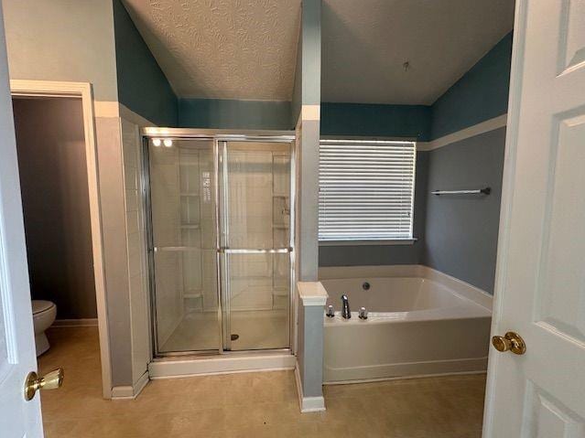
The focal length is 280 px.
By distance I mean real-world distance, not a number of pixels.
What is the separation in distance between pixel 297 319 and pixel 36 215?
2.66 meters

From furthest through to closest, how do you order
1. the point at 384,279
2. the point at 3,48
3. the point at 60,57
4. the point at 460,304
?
the point at 384,279, the point at 460,304, the point at 60,57, the point at 3,48

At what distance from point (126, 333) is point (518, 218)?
2.15 meters

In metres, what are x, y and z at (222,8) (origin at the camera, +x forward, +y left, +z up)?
(1.74, 0.44, 1.32)

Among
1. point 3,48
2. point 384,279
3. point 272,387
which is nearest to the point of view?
point 3,48

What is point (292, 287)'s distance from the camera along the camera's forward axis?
231 cm

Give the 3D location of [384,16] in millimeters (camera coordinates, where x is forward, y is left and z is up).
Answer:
(1806, -595, 1319)

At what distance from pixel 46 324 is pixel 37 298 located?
2.28ft

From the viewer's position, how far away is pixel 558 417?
2.33ft

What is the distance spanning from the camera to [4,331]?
1.85 ft

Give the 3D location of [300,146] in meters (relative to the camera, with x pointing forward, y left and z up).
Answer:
(1.78, -0.05, 0.46)

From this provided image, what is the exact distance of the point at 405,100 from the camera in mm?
2770

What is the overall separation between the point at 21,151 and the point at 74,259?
1101mm

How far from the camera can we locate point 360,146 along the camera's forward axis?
2.91 metres

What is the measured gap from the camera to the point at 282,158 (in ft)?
7.62

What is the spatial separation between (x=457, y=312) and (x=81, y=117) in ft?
12.1

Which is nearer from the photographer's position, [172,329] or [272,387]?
[272,387]

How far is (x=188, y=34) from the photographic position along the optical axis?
1921mm

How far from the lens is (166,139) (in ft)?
6.80

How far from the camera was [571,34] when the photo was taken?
0.67m

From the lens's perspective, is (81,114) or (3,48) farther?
(81,114)

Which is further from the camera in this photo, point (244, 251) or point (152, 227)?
point (244, 251)

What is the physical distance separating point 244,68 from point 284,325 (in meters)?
2.24
